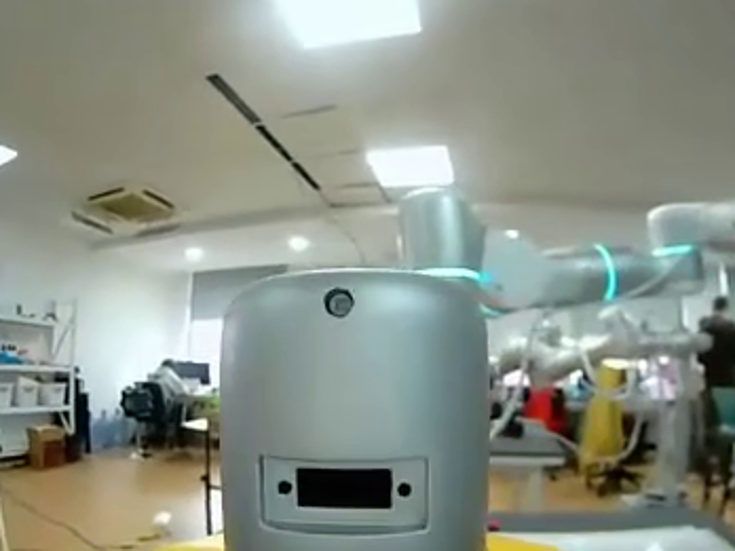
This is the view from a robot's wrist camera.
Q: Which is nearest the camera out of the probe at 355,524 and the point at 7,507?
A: probe at 355,524
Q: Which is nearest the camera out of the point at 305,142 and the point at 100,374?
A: point at 305,142
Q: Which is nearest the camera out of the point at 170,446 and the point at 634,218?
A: point at 634,218
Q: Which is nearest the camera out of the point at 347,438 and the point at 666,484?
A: point at 347,438
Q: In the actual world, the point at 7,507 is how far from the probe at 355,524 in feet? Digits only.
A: 11.2
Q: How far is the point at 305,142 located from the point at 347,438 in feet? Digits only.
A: 10.6
